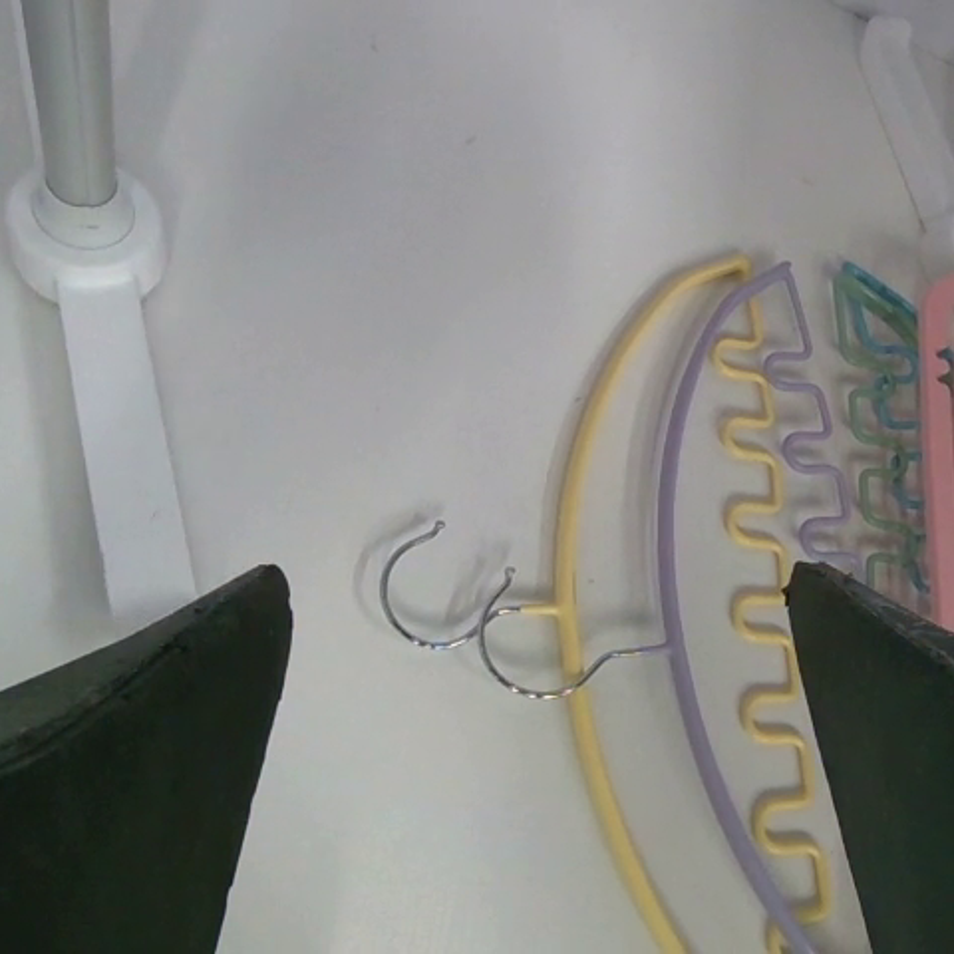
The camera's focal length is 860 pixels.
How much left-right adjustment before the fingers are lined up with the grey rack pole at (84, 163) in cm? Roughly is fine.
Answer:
left 18
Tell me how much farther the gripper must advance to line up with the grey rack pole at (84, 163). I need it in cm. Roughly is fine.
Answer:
23
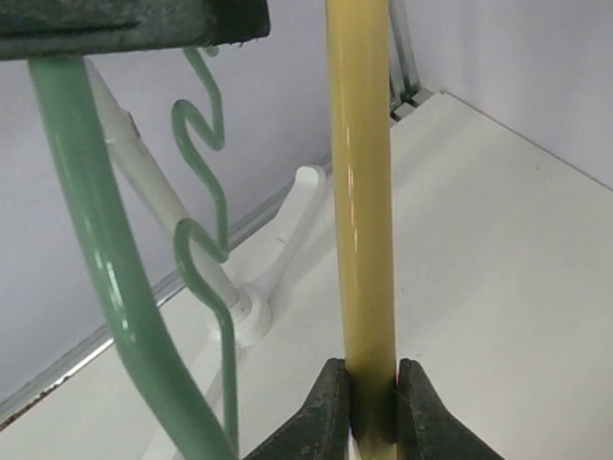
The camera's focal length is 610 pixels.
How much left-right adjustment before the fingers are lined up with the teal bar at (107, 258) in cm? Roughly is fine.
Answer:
left 6
